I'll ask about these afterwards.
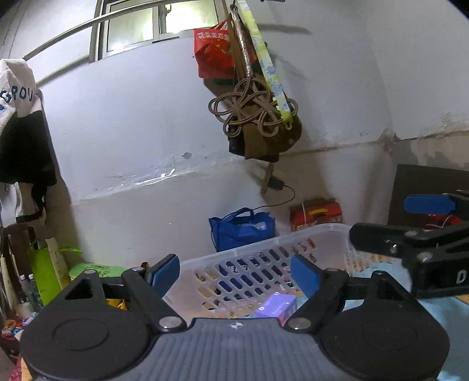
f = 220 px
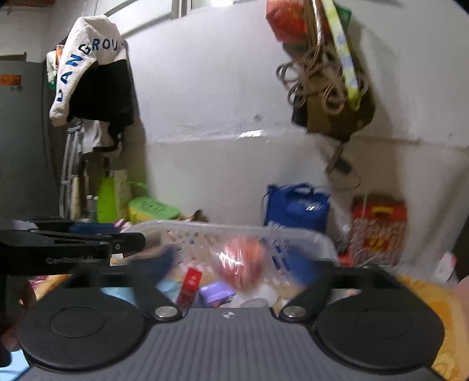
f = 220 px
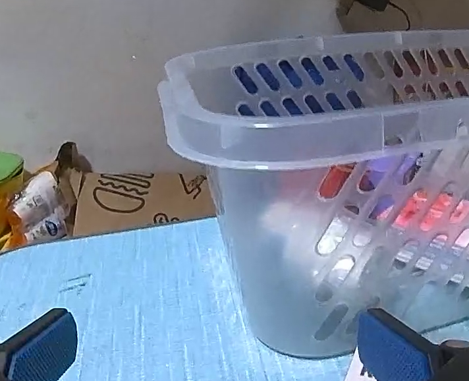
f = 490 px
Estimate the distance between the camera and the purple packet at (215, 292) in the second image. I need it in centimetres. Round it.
27 cm
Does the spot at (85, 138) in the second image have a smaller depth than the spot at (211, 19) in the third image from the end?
Nope
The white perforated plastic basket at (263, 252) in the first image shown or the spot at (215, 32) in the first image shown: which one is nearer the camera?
The white perforated plastic basket at (263, 252) in the first image shown
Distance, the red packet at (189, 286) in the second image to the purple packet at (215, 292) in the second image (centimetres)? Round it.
4 cm
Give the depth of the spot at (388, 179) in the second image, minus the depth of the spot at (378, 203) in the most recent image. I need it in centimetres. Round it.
55 cm
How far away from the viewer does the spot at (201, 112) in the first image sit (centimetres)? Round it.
86 cm
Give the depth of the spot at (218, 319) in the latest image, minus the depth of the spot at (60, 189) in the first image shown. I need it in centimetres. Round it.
-54 cm
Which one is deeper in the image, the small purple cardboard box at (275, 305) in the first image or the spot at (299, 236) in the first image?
The spot at (299, 236) in the first image
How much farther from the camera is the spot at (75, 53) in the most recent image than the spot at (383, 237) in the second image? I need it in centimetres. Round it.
17 cm
